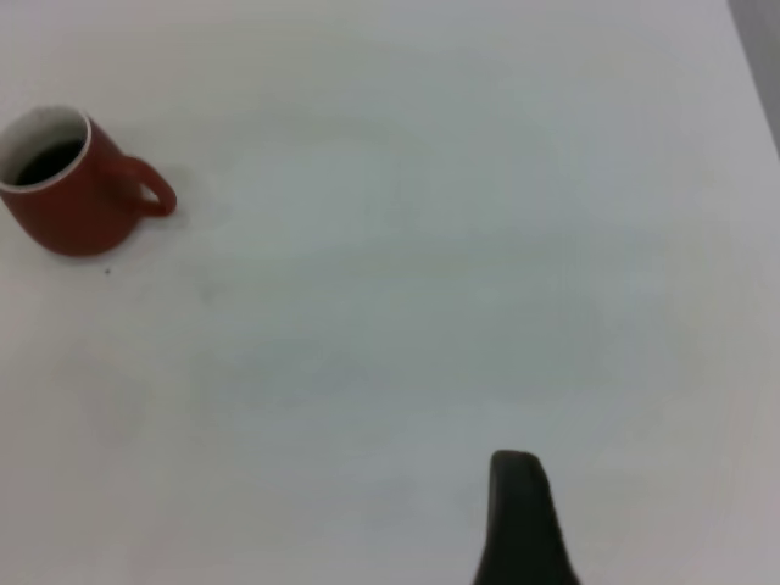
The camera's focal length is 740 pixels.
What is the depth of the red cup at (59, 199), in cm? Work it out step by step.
Physical size ≈ 9.3 cm
Edges: (27, 232), (114, 145)
Apparent size = √((114 − 27)² + (232 − 145)²) = 123 px
Depth = focal length × physical size / apparent size = 740 × 9.3 / 123 = 56.0 cm
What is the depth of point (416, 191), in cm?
59.4
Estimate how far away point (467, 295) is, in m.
0.545
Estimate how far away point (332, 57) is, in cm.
67.4
